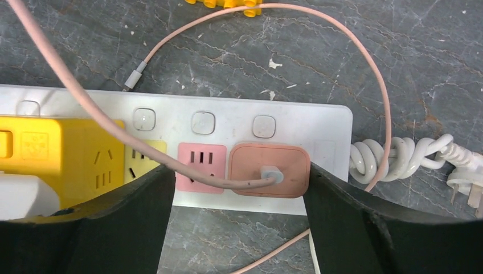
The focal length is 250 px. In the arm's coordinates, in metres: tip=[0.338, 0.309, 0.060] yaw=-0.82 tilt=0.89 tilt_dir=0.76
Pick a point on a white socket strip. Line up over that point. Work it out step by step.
White socket strip: at (312, 125)
Spot straight below the gripper: (237, 165)
Gap right in the picture ≈ 0.049 m
Gap up in the picture ≈ 0.025 m
Picture right, in the arm's axes = (cos(yaw), sin(yaw)) = (cos(-0.82), sin(-0.82)) = (0.682, -0.731)
Picture up, in the arm's axes = (-sin(yaw), cos(yaw)) = (0.731, 0.682)
Move = gap right × picture right + gap up × picture up = 0.049 × (0.682, -0.731) + 0.025 × (0.731, 0.682) = (0.052, -0.019) m
Target = tip + move = (0.338, 0.309) + (0.052, -0.019) = (0.390, 0.290) m
Distance to move = √(0.052² + (-0.019)²) = 0.055 m
Already lined up (within 0.02 m)? 0.055 ≥ 0.02, so no
